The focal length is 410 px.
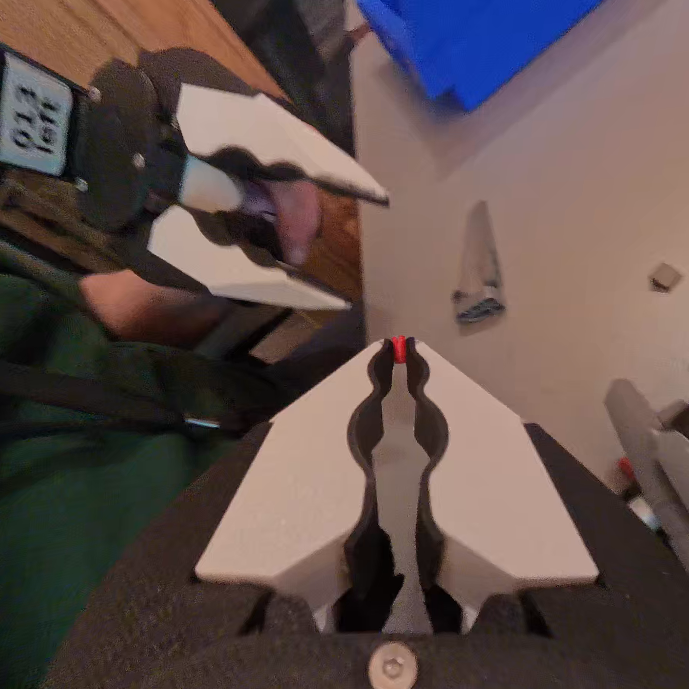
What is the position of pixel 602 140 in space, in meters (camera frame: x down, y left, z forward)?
(-0.107, -0.141, 0.216)

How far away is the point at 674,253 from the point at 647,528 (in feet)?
0.49

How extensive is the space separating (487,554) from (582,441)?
0.12 metres

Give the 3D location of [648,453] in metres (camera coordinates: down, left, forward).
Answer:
(0.033, -0.090, 0.108)

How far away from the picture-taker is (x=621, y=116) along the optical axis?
0.22 meters

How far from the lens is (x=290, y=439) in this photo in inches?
3.57

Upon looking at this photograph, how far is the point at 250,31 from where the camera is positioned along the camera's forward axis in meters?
0.76

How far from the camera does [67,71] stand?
47.7 cm

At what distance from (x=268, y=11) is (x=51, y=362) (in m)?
0.70

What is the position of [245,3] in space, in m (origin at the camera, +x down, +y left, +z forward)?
(-0.707, 0.191, 0.990)

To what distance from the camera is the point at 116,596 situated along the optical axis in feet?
0.20

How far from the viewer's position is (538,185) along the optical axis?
231 mm

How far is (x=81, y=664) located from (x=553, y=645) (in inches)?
2.37

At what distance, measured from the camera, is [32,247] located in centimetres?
62.1

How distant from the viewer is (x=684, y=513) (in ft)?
0.31

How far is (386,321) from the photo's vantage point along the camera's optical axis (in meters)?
0.26
